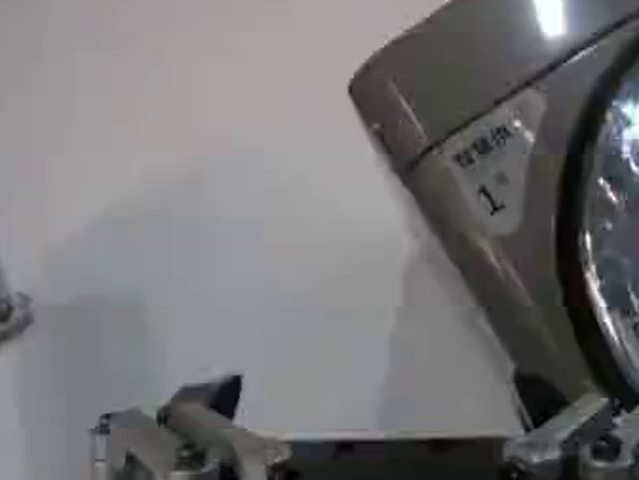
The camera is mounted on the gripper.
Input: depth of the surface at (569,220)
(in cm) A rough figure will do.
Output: Maybe 62 cm.
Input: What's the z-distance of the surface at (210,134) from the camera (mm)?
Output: Maybe 1667 mm.
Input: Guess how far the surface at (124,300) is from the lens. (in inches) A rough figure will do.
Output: It's about 63 in away.
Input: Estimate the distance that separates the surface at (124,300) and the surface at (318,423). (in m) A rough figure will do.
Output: Straight line: 0.58 m.
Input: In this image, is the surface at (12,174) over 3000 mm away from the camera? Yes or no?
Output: no
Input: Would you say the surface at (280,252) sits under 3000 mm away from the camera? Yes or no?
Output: yes
